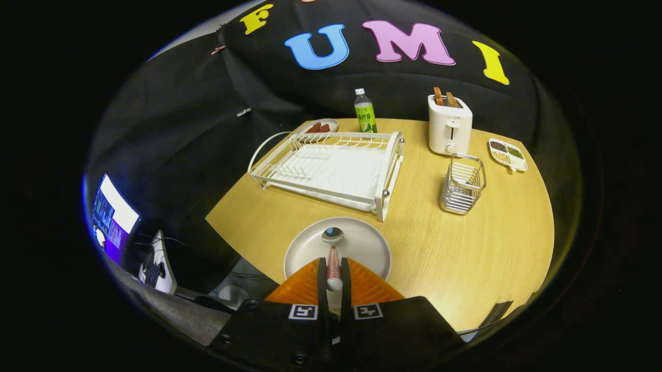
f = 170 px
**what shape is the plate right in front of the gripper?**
it's round.

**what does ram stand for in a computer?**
it stands for random access memory.

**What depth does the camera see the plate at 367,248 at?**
0.294 m

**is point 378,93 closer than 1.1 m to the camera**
yes

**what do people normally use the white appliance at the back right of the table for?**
toasting bread

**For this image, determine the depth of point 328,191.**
0.349 m

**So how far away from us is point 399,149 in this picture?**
0.432 m

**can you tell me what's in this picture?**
a gripper holds a spoon over a plate on a wooden table with a dish rack, a toaster, a green bottle and a wire basket, with colorful letters on the dark backdrop behind.

